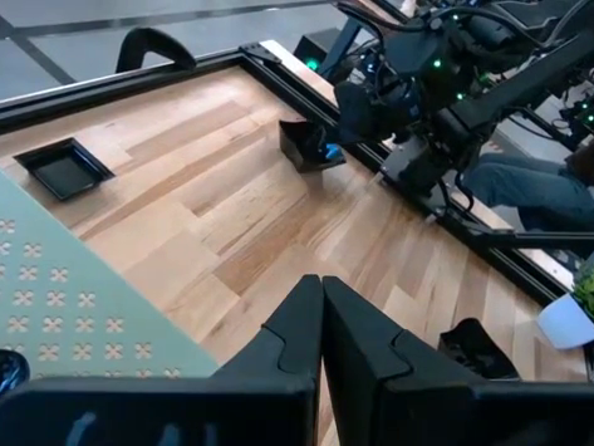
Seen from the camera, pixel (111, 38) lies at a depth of 214.3 centimetres.
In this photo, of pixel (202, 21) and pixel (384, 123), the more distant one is pixel (202, 21).
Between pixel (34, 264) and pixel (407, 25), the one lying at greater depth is pixel (407, 25).
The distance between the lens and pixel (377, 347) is 6.8 centimetres.
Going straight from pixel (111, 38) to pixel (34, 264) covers 238.6 centimetres.
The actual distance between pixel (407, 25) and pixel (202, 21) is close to 271.6 centimetres.
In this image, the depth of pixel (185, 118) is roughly 53.6 centimetres.
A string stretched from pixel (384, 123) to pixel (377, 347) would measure 50.5 centimetres.
